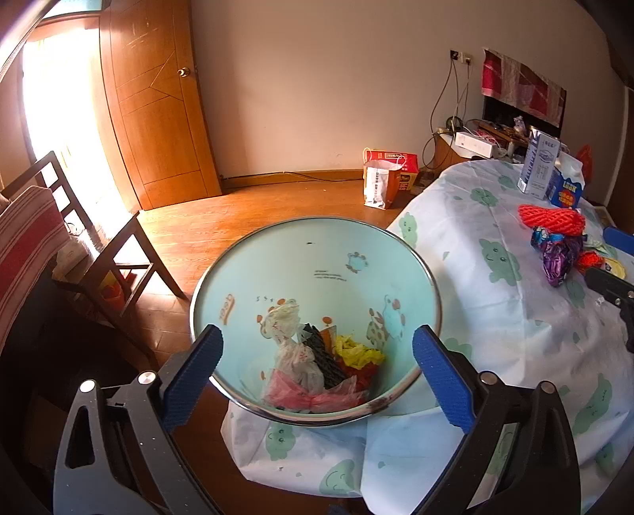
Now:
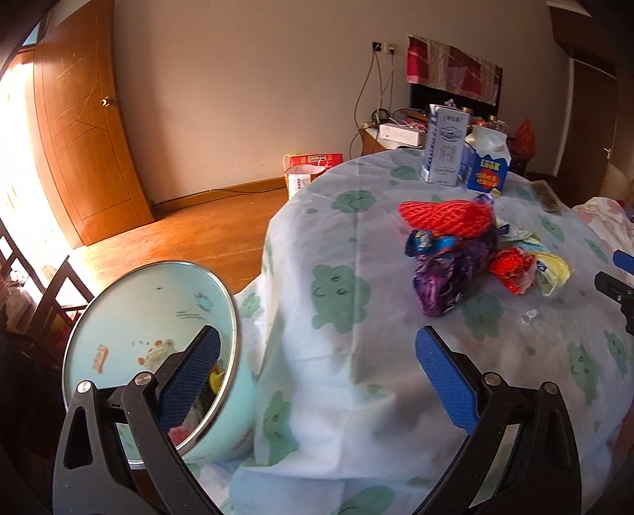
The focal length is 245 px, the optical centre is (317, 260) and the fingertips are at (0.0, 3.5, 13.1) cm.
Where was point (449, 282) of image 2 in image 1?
[563, 263]
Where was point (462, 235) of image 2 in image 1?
[568, 234]
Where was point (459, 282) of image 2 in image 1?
[565, 266]
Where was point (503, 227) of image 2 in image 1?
[584, 236]
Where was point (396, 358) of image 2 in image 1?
[543, 306]
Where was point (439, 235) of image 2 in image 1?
[550, 232]
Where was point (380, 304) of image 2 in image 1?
[526, 271]
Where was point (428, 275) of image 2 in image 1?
[553, 255]
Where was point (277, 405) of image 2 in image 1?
[455, 348]
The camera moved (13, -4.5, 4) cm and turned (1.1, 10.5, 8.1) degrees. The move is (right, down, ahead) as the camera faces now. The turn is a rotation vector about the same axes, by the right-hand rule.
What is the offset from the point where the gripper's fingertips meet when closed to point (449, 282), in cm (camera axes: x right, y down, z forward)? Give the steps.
Same point in image 1: (563, 263)
Lens distortion: too large to triangulate
Depth ~ 16.3 cm
Right of the camera ~ 9.8 cm
Down from the camera ~ 1.6 cm
From the fingertips = (right, down, depth) - fingertips = (9.8, 1.6, 16.3) - (0.0, 3.5, 13.1) = (9.8, -1.9, 3.2) cm
Would the fingertips close on that exact spot? no
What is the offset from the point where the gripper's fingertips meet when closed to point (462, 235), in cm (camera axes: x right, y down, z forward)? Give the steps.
Same point in image 1: (568, 234)
Lens distortion: too large to triangulate
Depth ~ 18.1 cm
Right of the camera ~ 12.3 cm
Down from the camera ~ -2.1 cm
From the fingertips = (right, down, depth) - fingertips = (12.3, -2.1, 18.1) - (0.0, 3.5, 13.1) = (12.3, -5.6, 5.0) cm
Would the fingertips close on that exact spot? no
